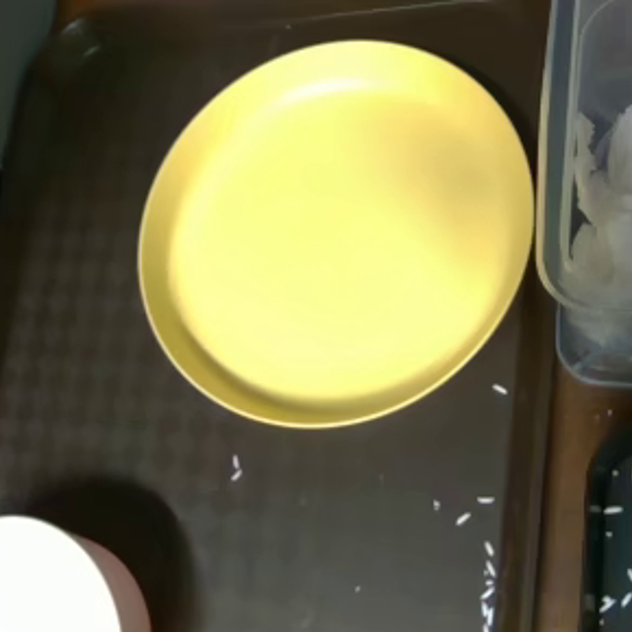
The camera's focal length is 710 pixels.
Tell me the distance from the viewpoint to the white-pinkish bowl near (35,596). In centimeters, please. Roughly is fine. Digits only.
35
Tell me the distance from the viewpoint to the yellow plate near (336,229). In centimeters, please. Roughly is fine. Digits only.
34
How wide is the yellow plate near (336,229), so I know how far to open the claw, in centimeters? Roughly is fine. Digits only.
19
